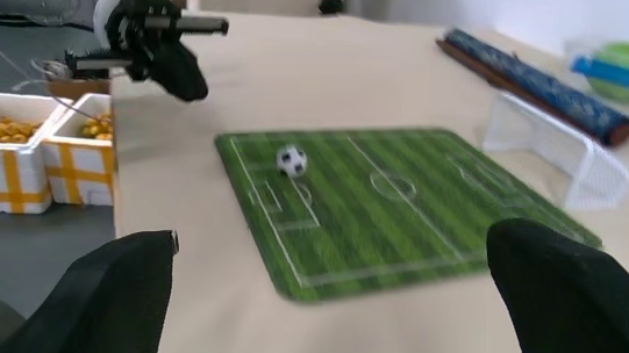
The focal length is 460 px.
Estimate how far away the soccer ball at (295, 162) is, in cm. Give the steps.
Physical size: about 2.4 cm
Endpoints: (277, 154), (306, 168)
Apparent size = sqrt((306 - 277)^2 + (168 - 154)^2) = 32 px
Distance = focal length * physical size / apparent size = 460 * 2.4 / 32 = 34.5 cm
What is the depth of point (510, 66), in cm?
62.5
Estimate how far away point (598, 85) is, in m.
0.65
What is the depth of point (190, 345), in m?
0.20
